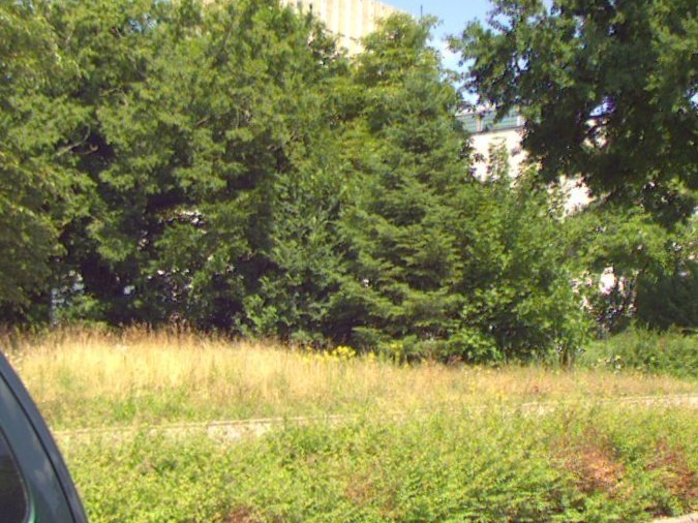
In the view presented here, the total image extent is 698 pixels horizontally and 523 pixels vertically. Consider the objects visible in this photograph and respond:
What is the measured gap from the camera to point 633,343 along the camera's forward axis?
25630mm

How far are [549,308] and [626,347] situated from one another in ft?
13.1

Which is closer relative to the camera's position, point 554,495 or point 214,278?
point 554,495

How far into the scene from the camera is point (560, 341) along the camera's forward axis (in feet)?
75.8

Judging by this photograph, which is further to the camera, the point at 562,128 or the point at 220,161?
the point at 562,128

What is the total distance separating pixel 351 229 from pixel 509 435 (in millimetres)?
17597

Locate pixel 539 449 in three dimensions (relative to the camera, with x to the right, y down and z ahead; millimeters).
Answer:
(1414, 1357, 7766)

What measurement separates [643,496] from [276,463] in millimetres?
3436

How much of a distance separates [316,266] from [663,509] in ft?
58.6

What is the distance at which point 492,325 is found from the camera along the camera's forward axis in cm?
2532

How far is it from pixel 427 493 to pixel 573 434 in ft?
6.94

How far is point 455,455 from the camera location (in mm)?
6850

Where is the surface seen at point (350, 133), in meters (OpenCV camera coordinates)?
(0.00, -3.81, 32.45)

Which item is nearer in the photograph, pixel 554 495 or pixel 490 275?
pixel 554 495

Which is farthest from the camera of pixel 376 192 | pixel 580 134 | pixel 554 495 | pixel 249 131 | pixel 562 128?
pixel 580 134

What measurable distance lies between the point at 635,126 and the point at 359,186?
38.5 ft

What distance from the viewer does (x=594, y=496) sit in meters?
7.84

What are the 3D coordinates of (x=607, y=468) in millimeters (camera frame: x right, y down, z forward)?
(1928, 1503, 7829)

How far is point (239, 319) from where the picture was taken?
28.2m

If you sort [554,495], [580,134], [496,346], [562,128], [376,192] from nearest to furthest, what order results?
[554,495], [496,346], [376,192], [562,128], [580,134]

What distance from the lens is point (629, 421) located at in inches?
323

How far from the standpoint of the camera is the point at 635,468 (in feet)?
26.7

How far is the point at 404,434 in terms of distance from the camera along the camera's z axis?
7473 millimetres
